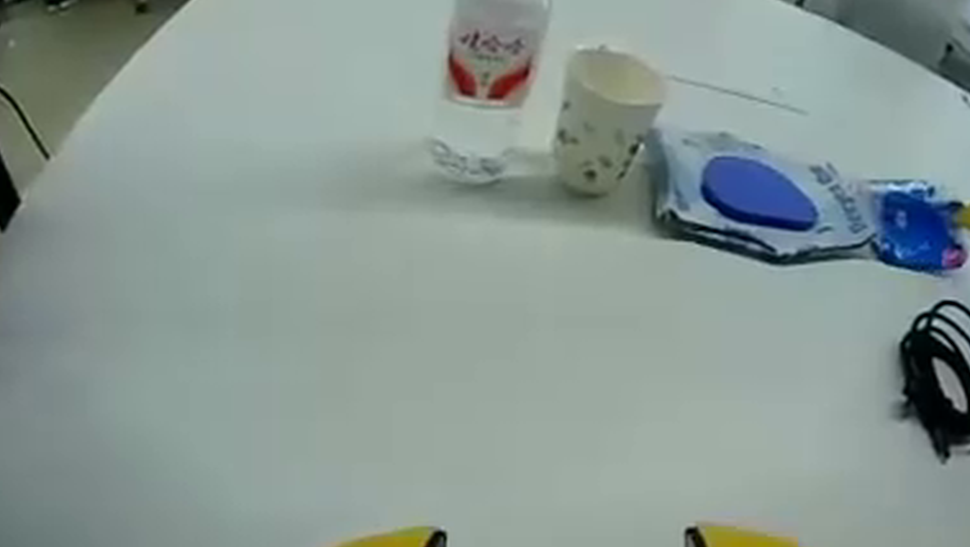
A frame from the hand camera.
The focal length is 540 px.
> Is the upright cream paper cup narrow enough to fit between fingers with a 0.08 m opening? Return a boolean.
true
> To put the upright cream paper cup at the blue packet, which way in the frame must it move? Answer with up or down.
down
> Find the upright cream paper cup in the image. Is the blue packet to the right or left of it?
right
